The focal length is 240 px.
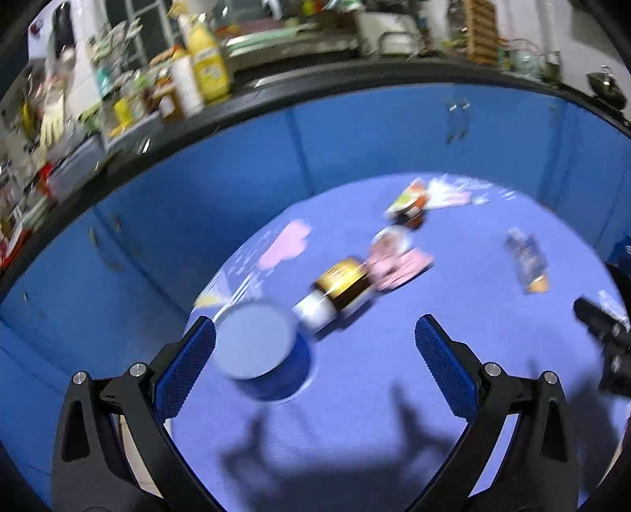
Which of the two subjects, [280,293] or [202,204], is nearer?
[280,293]

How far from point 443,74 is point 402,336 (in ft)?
1.660

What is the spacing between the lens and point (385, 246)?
23.0 cm

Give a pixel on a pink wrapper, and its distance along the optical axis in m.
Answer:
[398,266], 0.242 m

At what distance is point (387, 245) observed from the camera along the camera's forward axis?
229mm

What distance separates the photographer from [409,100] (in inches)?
14.55

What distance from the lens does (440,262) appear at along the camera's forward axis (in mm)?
244

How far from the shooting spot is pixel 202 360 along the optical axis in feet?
0.298

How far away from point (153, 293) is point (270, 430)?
0.429 meters

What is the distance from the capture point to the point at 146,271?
1.333ft

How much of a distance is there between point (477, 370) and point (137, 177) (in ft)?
1.448

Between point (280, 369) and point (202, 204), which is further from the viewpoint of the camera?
point (202, 204)

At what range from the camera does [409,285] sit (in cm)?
23.4

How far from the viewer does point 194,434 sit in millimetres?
156

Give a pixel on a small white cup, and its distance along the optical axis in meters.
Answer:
(391,236), 0.227 meters

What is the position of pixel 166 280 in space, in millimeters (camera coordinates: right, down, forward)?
(-308, 56, 438)

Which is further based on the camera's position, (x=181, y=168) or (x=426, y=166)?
(x=426, y=166)

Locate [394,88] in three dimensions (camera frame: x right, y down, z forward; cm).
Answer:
(14.5, -29.8, 34.8)

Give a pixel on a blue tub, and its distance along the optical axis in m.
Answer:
(262, 355), 0.160 m

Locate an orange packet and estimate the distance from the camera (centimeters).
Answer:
(408, 205), 26.8 centimeters

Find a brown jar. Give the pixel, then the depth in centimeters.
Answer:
(341,290), 19.8 centimeters

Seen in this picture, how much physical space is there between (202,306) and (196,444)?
160 mm
